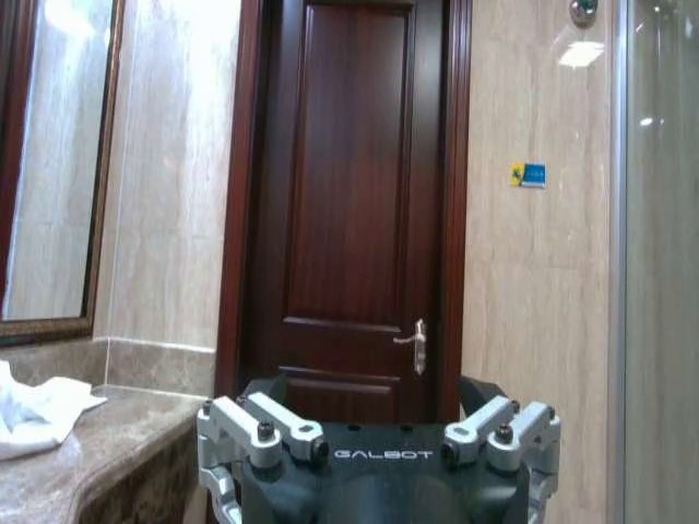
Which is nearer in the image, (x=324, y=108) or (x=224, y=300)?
(x=224, y=300)

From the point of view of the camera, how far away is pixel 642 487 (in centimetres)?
111.0

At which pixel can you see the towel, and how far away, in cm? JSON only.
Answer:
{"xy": [38, 415], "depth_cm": 77.6}

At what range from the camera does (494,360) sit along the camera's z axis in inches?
47.06

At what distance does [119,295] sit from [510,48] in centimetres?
151.0

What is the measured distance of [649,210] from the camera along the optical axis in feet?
3.897

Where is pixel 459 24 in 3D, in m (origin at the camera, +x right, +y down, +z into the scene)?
(0.380, -0.647, 1.268)

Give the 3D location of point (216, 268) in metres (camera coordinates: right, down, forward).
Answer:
(-0.468, 0.008, 1.214)

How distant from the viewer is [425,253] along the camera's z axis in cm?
131.4

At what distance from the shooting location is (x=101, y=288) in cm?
115.7

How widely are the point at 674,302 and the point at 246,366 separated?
145.0 cm

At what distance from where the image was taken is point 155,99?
1256 millimetres

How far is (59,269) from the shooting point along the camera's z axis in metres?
1.187

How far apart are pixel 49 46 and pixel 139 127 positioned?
0.364 m

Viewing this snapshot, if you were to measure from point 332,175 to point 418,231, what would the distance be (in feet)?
1.182

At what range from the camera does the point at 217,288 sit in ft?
3.964
